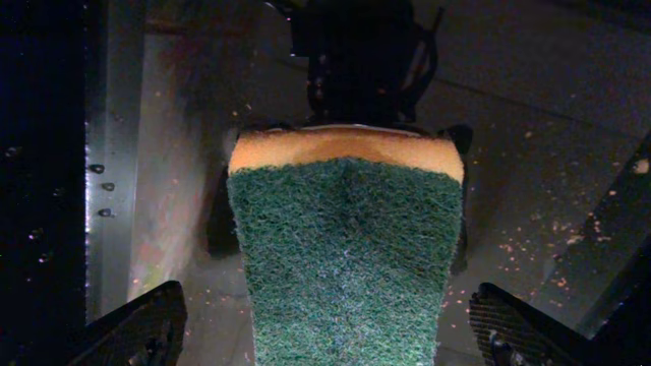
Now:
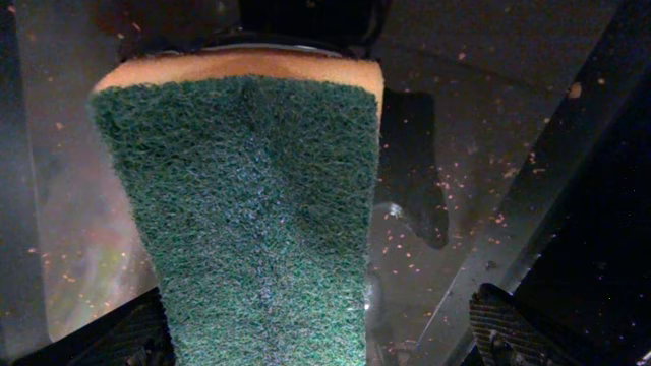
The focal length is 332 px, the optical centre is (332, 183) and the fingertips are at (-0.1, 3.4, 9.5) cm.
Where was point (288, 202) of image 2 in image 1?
[370, 263]
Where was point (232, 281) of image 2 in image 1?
[312, 326]
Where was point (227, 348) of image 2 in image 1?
out of view
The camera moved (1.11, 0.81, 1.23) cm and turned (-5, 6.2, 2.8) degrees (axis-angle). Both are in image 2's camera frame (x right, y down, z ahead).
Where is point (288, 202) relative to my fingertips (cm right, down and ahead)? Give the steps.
Match in image 1: (370, 263)
Lens distortion: small
Corrected for the turn = (370, 263) rotated by (5, -6.2, -2.8) degrees = (337, 231)
Parallax in x = 337 − 288 = 49 px
Pixels from centre = 337 − 332 = 5 px
Depth = (focal length × move right − pixels from centre × move ahead) ÷ parallax = (332 × 1.11 − 5 × 1.23) ÷ 49 = (368.52 − 6.15) ÷ 49 = 362.37 ÷ 49 = 7.4 cm
Right of the camera = (x − centre x) × depth ÷ focal length = (288 − 332) × 7.4 ÷ 332 = -1.0 cm
Down from the camera = (y − centre y) × depth ÷ focal length = (202 − 183) × 7.4 ÷ 332 = 0.4 cm
Offset = (right, down, depth) − fingertips = (-1.0, 0.4, 7.4) − (-0.1, 3.4, 9.5) = (-0.9, -3.0, -2.1) cm
Is that point where the fingertips would close? no
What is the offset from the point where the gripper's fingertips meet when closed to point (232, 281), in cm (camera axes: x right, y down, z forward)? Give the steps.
Match in image 1: (312, 326)
Lens distortion: small
Corrected for the turn = (312, 326) rotated by (5, -6.2, -2.8) degrees = (283, 296)
Parallax in x = 283 − 232 = 51 px
Pixels from centre = 283 − 332 = -49 px
Depth = (focal length × move right − pixels from centre × move ahead) ÷ parallax = (332 × 1.11 − (-49) × 1.23) ÷ 51 = (368.52 − (-60.27)) ÷ 51 = 428.79 ÷ 51 = 8.4 cm
Right of the camera = (x − centre x) × depth ÷ focal length = (232 − 332) × 8.4 ÷ 332 = -2.5 cm
Down from the camera = (y − centre y) × depth ÷ focal length = (281 − 183) × 8.4 ÷ 332 = 2.5 cm
Offset = (right, down, depth) − fingertips = (-2.5, 2.5, 8.4) − (-0.1, 3.4, 9.5) = (-2.4, -0.9, -1.1) cm
Is that point where the fingertips would close? maybe
